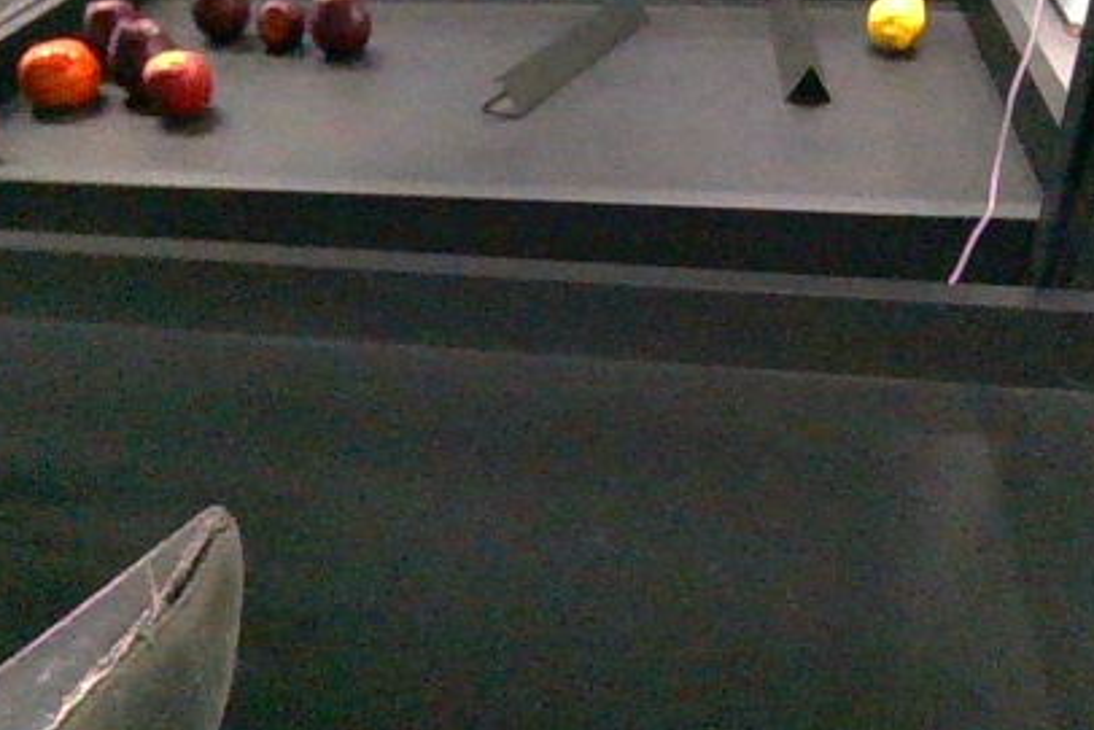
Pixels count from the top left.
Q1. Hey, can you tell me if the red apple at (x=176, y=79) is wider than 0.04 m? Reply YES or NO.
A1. YES

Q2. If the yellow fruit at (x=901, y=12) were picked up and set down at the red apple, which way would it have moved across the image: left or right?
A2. left

